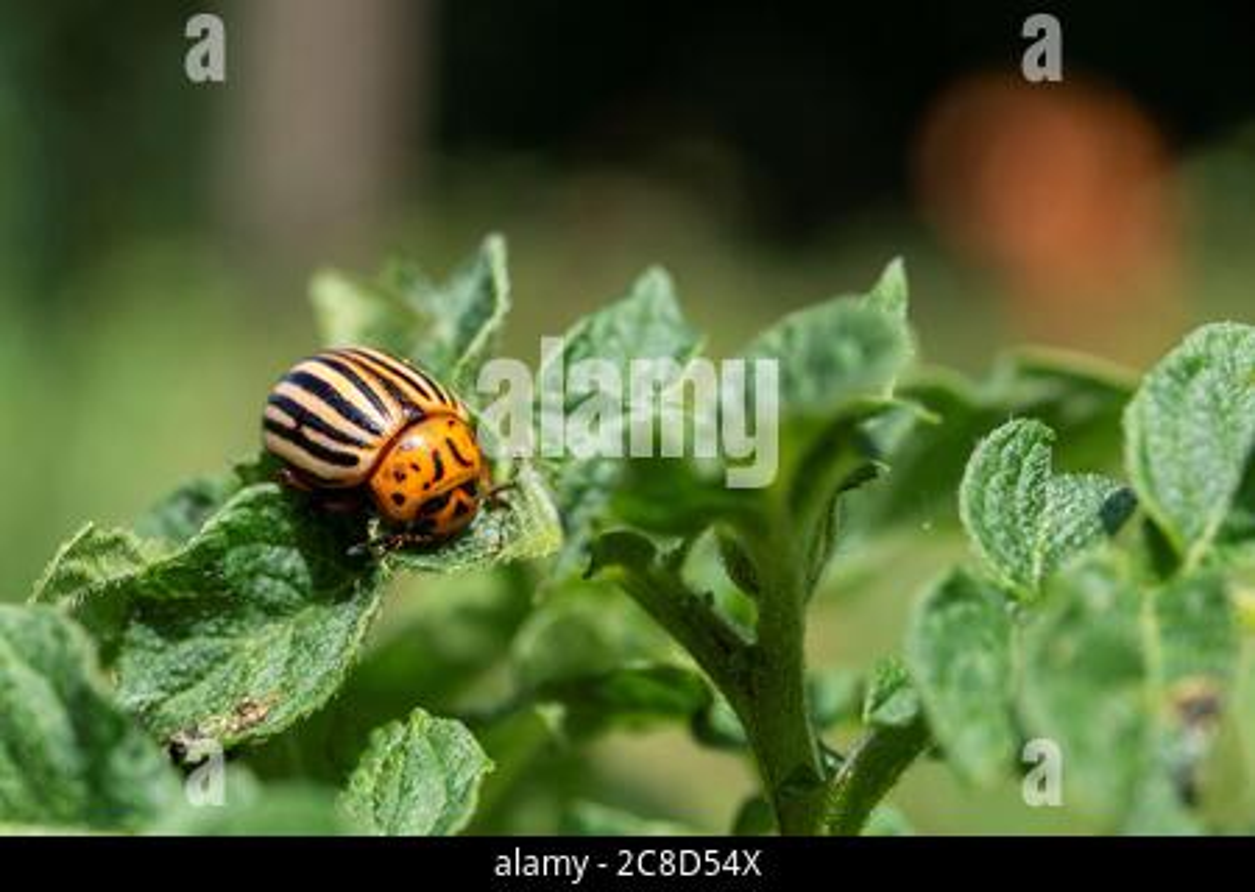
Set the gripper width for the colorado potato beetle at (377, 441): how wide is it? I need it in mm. The colorado potato beetle at (377, 441) has a width of 7 millimeters.
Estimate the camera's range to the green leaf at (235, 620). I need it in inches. Relative to the camera, the green leaf at (235, 620) sits at a depth of 4.5 inches.
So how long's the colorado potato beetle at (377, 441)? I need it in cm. In real life, the colorado potato beetle at (377, 441) is about 1.1 centimeters long.
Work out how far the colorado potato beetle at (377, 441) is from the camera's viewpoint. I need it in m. The camera is separated from the colorado potato beetle at (377, 441) by 0.140 meters.
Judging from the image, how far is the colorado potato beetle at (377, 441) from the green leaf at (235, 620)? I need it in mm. The straight-line distance between the colorado potato beetle at (377, 441) and the green leaf at (235, 620) is 26 millimeters.
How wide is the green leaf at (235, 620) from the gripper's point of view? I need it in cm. Edge to edge, the green leaf at (235, 620) spans 1.1 centimeters.
